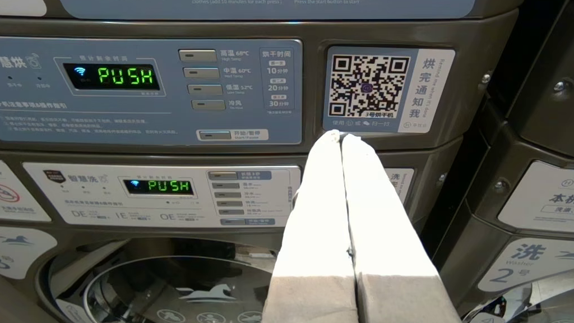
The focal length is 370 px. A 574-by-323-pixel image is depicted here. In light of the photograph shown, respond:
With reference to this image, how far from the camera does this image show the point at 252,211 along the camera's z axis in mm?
419

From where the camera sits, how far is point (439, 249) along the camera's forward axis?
567 millimetres

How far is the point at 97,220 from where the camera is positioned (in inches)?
17.55

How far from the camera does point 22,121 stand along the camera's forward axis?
13.38 inches

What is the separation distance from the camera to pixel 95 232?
1.542 ft

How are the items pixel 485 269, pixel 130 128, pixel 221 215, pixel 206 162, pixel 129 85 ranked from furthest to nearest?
1. pixel 485 269
2. pixel 221 215
3. pixel 206 162
4. pixel 130 128
5. pixel 129 85

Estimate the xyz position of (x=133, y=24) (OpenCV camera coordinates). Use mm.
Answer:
(-107, -96, 267)

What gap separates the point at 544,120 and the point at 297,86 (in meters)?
0.24

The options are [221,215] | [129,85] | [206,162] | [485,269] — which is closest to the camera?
[129,85]

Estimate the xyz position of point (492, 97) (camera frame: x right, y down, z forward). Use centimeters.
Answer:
(22.7, -7.1, 39.3)

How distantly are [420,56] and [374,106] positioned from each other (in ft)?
0.19

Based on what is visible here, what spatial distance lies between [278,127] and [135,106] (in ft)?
0.40

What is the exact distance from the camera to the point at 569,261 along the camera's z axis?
0.47m

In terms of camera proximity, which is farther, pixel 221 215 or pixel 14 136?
pixel 221 215

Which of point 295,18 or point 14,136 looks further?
point 14,136

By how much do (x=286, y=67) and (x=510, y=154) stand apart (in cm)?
26.7

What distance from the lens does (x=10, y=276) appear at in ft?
1.95

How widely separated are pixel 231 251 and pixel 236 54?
0.32m

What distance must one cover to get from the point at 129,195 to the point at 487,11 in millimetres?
379

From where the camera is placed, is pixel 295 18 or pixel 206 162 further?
pixel 206 162

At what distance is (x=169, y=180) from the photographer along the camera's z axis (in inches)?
15.14

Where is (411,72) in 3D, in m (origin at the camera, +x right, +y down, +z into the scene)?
(0.102, -0.072, 0.295)

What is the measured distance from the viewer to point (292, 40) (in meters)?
0.27
